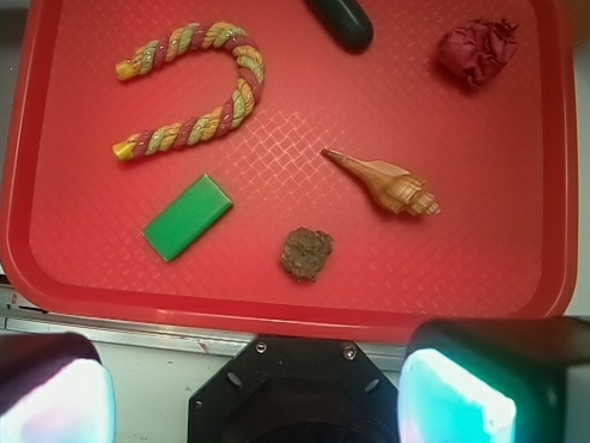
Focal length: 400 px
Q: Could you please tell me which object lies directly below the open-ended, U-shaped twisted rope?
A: The green rectangular block.
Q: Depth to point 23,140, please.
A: 269 mm.
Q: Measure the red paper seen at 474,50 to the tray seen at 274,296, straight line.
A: 222 mm.
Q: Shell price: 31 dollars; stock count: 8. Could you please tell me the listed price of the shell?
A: The listed price of the shell is 31 dollars.
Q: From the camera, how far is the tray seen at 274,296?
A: 282 mm.
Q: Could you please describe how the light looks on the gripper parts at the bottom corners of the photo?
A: The gripper parts there have very bright, overexposed patches with a white and bluish-green glow.
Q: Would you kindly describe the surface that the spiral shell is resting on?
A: It is resting on a red tray with a textured, crosshatched base.
